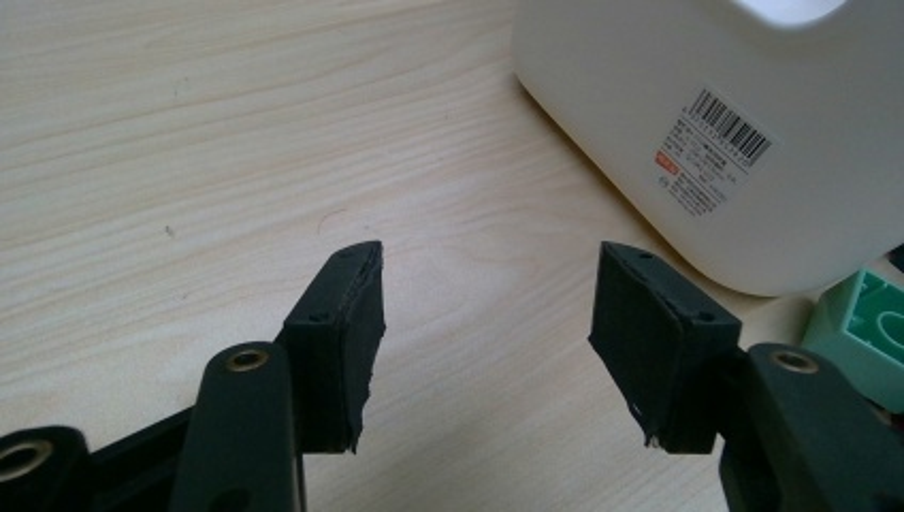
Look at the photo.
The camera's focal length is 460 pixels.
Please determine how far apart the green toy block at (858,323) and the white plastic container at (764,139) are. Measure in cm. 8
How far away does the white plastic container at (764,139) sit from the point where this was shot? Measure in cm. 12
